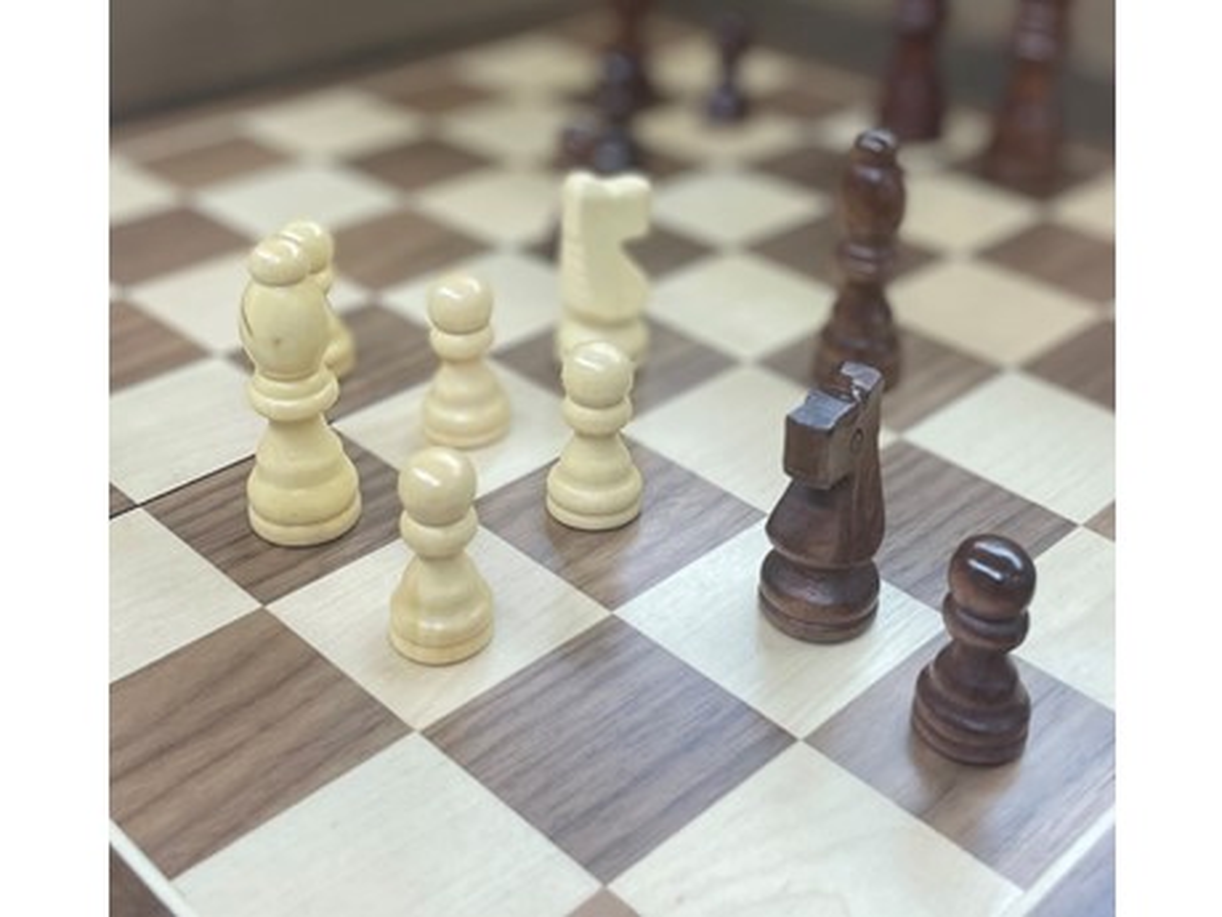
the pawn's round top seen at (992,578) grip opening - 0.6 inches
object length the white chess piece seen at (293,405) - 2.2 inches
